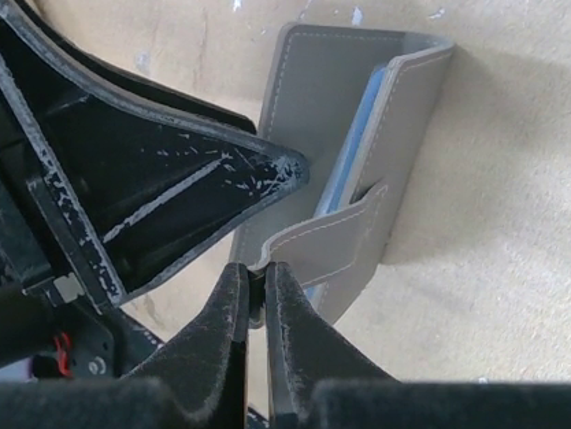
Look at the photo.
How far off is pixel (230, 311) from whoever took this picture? Maybe 0.106 meters.
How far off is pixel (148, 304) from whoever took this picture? Maybe 0.406 meters.
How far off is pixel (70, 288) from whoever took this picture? Maybe 0.181 meters.
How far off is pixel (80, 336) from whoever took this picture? Maybe 0.452 meters.
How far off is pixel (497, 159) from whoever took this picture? Maybe 0.228 meters.
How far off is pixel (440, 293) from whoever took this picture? Maybe 0.257 meters.
